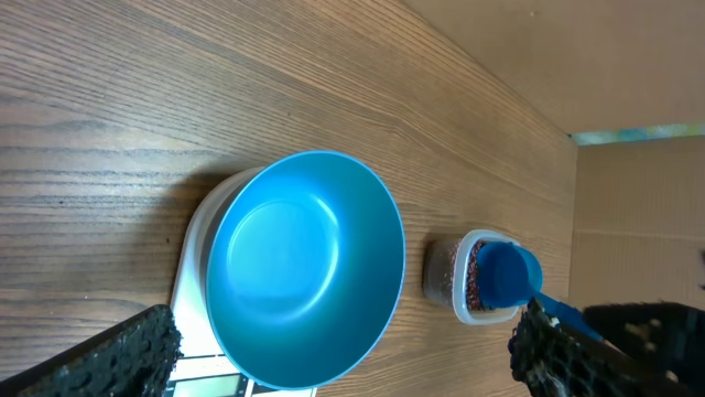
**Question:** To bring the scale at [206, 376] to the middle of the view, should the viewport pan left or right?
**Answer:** Left

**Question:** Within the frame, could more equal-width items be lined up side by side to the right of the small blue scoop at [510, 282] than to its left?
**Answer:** No

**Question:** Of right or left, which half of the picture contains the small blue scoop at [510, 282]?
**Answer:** Right

